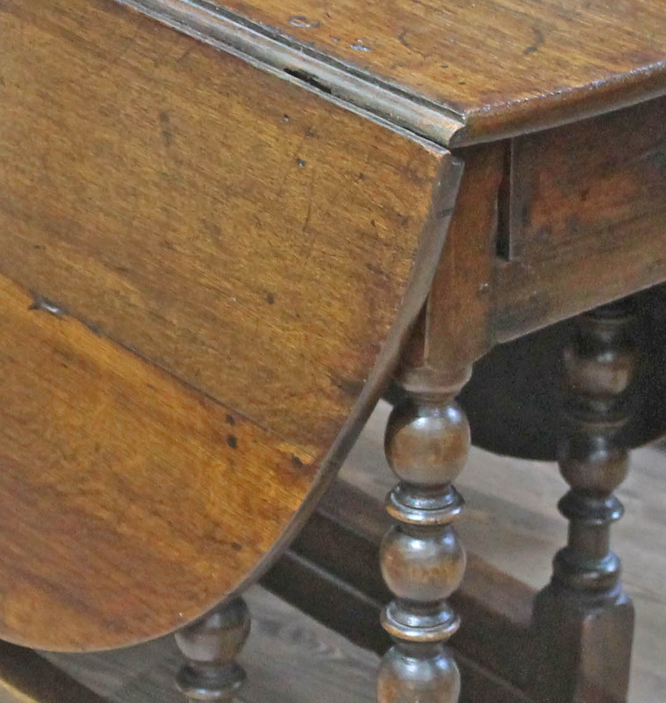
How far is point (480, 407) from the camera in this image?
2.09 meters

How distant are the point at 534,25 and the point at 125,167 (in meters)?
0.28

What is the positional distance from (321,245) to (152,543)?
308mm

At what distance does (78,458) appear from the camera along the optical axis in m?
1.70

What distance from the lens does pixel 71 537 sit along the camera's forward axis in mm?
1741

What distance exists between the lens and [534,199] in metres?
1.45

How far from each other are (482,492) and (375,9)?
1.12 metres

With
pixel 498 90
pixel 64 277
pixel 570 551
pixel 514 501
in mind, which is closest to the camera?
pixel 498 90

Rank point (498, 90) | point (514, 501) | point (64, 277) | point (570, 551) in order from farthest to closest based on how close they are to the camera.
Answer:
point (514, 501), point (570, 551), point (64, 277), point (498, 90)

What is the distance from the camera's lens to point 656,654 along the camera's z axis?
2.29 m

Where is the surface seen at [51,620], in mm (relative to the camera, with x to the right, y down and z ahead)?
(-206, 197, 1784)

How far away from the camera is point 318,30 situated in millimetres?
1458

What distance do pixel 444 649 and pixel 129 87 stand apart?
1.35 ft

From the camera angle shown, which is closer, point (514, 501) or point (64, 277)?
point (64, 277)

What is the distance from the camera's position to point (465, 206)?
4.66 feet

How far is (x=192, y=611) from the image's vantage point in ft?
5.41

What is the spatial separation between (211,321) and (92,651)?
32 centimetres

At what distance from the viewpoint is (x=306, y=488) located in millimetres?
1514

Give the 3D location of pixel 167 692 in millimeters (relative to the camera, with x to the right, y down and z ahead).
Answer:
(-152, 314, 2242)

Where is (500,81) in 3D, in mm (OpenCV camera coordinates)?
(95, -154, 1402)

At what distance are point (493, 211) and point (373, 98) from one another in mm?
101

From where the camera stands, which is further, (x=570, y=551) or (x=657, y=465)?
(x=657, y=465)

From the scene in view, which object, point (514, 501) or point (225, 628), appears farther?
point (514, 501)
